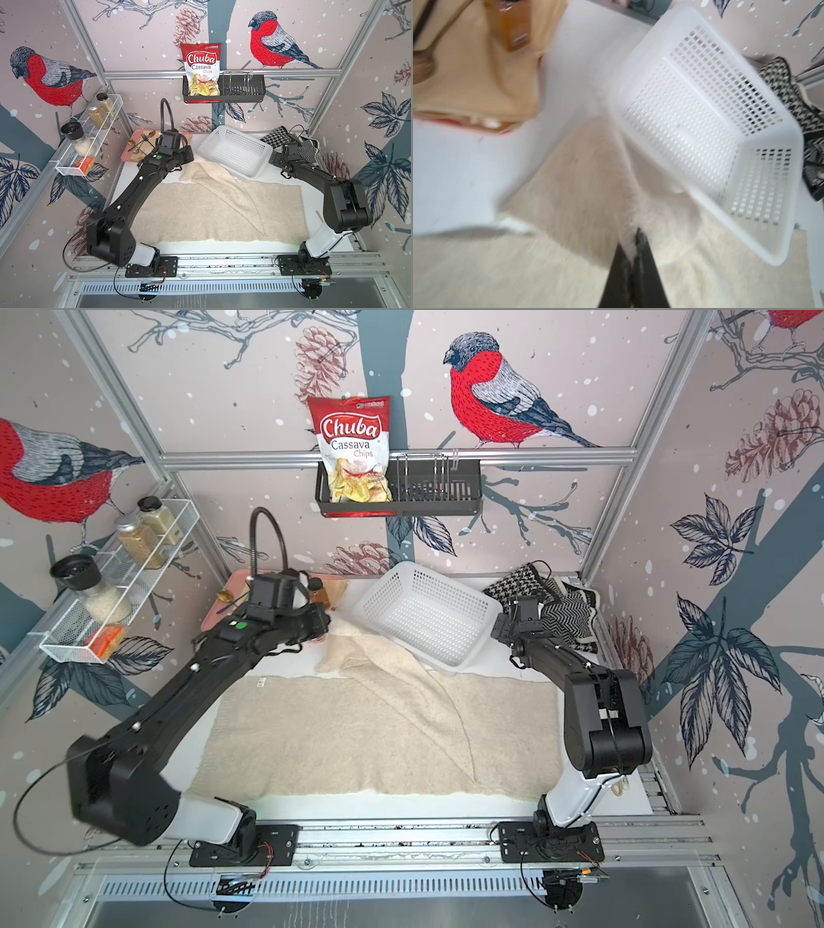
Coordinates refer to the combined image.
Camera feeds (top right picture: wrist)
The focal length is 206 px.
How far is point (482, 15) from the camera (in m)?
0.29
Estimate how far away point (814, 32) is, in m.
0.56
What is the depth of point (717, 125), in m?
0.46
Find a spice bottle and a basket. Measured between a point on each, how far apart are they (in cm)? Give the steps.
Spice bottle: pixel (507, 11), depth ~ 23.2 cm
Basket: pixel (703, 111), depth ~ 44.8 cm
Offset across the image ~ 31.1 cm
Depth offset = 44.8 - 23.2 = 21.6 cm
Distance = sqrt(offset across the image**2 + depth offset**2) = sqrt(31.1**2 + 21.6**2) = 37.9 cm
